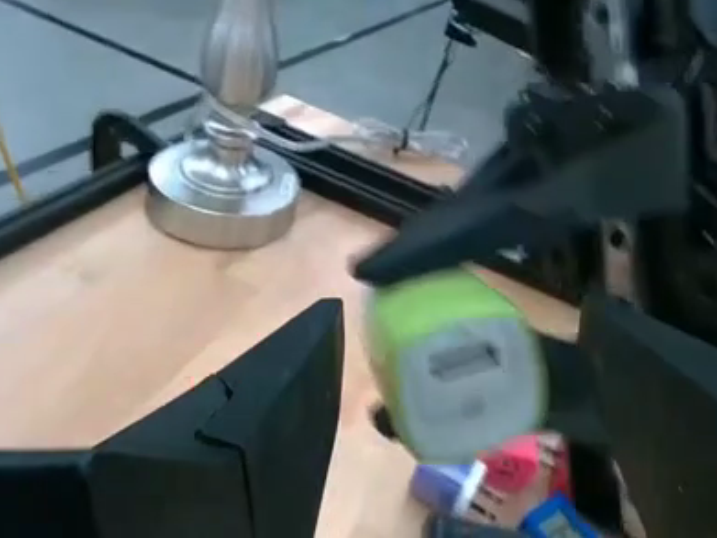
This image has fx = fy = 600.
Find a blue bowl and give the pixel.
I can't find the blue bowl in this picture.
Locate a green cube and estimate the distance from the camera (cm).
(453, 358), 10.4 cm
